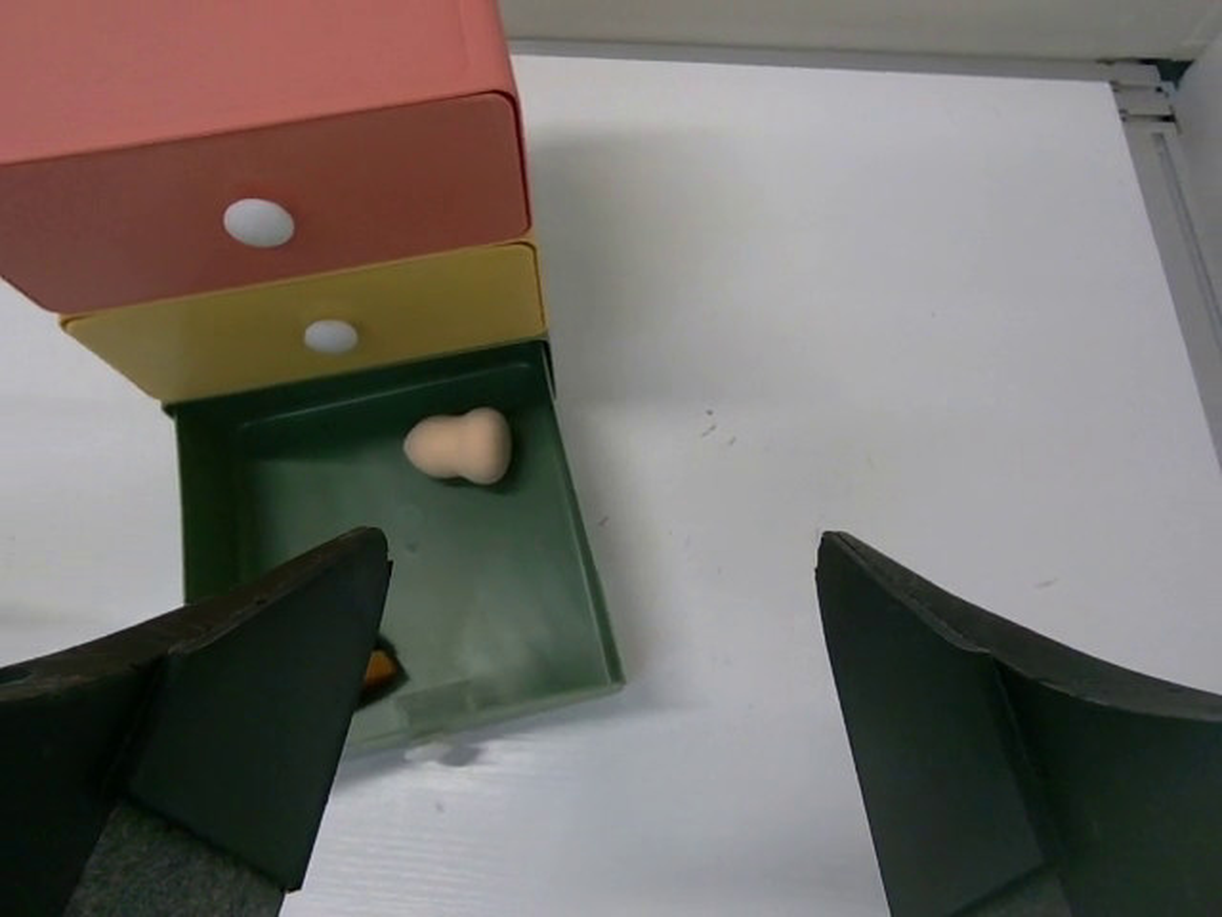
Physically, the peach gourd-shaped sponge seen at (459, 449) is about 58 mm in length.
Depth comparison of the metal rail seen at (1184, 230) and the peach gourd-shaped sponge seen at (459, 449): the farther is the metal rail.
The peach gourd-shaped sponge seen at (459, 449) is approximately 34 mm in width.
In camera coordinates, the open green drawer seen at (583, 574) has a depth of 394 mm.
